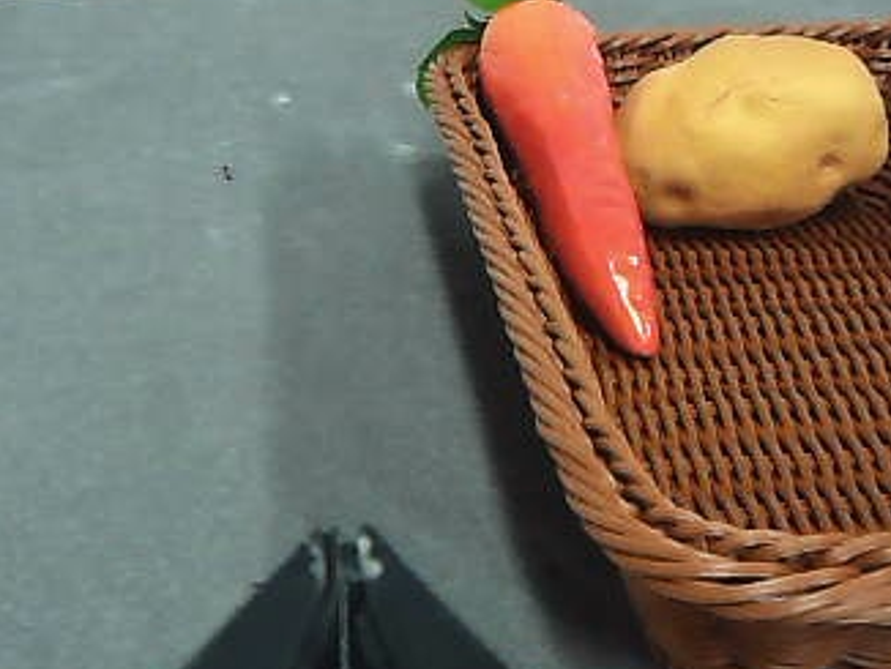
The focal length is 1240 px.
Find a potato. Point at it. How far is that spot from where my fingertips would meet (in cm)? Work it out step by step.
Where the fingertips would meet: pixel (342, 569), depth ~ 13.3 cm
Potato: pixel (744, 137), depth ~ 39.6 cm
Forward = object depth - fingertip depth = 39.6 - 13.3 = 26.3 cm
Right of the fingertips ~ 12.8 cm
Down from the fingertips ~ -8.4 cm
Straight-line distance = sqrt(forward**2 + right**2 + down**2) = sqrt(26.3**2 + 12.8**2 + (-8.4)**2) = 30.4 cm
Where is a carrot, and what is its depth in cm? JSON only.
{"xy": [545, 83], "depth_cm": 40.3}
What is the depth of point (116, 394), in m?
0.375
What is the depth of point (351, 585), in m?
0.115
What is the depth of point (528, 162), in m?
0.400
